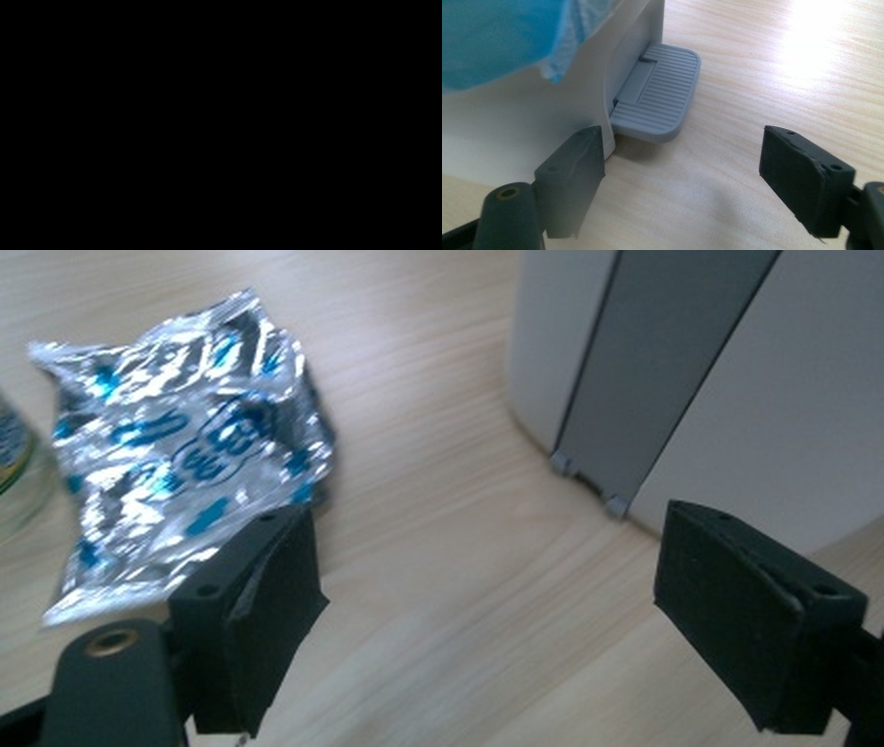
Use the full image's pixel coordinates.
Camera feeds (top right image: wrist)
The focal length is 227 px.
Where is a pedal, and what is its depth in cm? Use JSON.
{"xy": [659, 94], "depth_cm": 13.1}
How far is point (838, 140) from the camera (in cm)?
15.2
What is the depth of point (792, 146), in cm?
7.9
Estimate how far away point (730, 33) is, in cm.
20.6
